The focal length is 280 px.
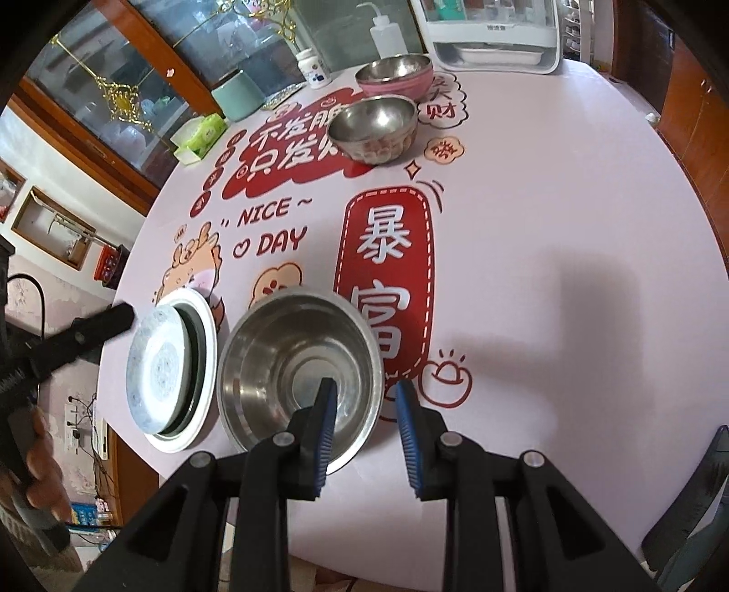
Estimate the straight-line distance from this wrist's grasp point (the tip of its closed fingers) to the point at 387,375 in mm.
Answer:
100

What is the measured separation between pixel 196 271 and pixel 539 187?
1.531ft

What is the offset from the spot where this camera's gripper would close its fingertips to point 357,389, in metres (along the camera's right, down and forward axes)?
(-0.008, 0.027, 0.098)

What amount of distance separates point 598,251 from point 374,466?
0.933 ft

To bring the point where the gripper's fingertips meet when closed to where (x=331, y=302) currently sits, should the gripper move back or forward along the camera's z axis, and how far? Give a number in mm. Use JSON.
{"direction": "forward", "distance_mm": 75}

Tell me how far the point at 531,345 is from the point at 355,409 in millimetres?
154

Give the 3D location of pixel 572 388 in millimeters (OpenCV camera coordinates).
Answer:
(166, 60, 172)

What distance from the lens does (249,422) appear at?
220 millimetres

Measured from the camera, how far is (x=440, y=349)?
0.720 feet

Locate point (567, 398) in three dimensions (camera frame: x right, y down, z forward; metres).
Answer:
(0.160, 0.068, 0.171)

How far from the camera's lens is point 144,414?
11.16 inches

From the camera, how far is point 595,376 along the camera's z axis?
0.167m

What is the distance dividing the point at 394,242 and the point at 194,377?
26.4 centimetres

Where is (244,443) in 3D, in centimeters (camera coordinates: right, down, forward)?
(-10.1, 10.9, 20.0)

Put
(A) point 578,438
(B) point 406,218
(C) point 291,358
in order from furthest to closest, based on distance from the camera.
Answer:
1. (B) point 406,218
2. (C) point 291,358
3. (A) point 578,438

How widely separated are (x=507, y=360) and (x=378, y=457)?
130 mm

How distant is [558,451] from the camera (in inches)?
6.29

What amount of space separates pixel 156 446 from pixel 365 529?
29.3 centimetres

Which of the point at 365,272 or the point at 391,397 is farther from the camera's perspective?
the point at 365,272

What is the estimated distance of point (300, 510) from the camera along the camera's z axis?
0.680 ft

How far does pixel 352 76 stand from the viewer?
446 millimetres

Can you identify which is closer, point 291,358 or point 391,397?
point 391,397

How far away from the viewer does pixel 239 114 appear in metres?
0.522

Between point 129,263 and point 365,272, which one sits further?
point 129,263

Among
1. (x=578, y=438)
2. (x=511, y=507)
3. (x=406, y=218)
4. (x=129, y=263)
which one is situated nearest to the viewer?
(x=511, y=507)

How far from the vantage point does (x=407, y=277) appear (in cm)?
25.0

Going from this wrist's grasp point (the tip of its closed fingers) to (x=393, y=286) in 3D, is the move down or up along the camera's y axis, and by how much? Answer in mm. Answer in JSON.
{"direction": "up", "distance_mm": 61}
